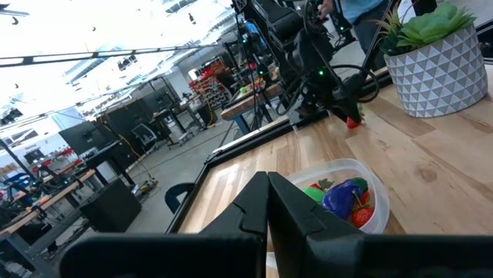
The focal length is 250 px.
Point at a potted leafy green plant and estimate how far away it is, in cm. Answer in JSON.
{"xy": [428, 45], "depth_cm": 40.4}
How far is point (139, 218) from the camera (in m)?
3.64
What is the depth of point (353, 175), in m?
0.37
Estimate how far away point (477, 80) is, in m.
0.41
